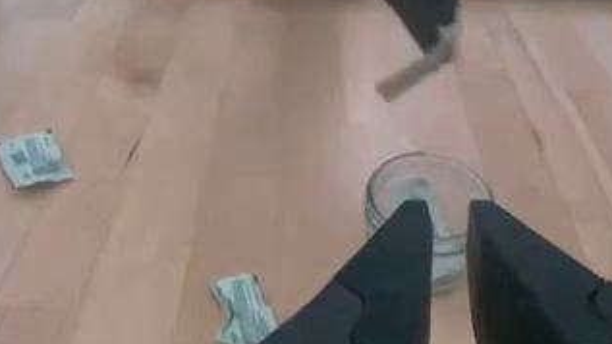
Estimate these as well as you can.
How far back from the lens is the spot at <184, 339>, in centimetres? 33.2 cm
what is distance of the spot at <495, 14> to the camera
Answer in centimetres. 62.1 cm
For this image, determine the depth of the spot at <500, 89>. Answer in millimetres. 513 mm
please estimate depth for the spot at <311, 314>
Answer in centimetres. 6.8 cm
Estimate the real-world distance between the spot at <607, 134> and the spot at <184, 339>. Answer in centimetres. 34.5 cm
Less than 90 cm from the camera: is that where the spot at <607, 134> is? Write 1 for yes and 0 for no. 1
